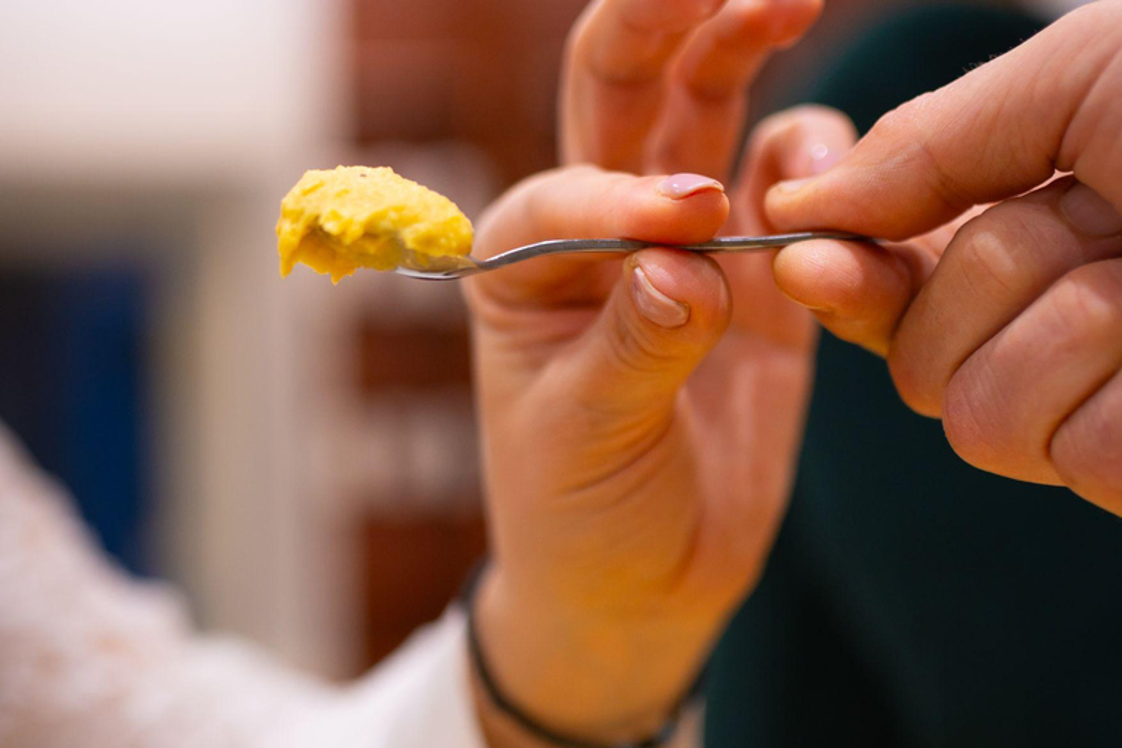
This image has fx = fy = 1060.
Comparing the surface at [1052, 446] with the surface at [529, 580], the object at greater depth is the surface at [529, 580].
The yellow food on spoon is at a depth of 22 cm.
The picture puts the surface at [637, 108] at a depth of 28 cm.
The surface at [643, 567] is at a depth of 28 cm.
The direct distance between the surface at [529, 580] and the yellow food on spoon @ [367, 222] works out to 12 cm.
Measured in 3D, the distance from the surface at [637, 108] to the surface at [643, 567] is 12 cm.
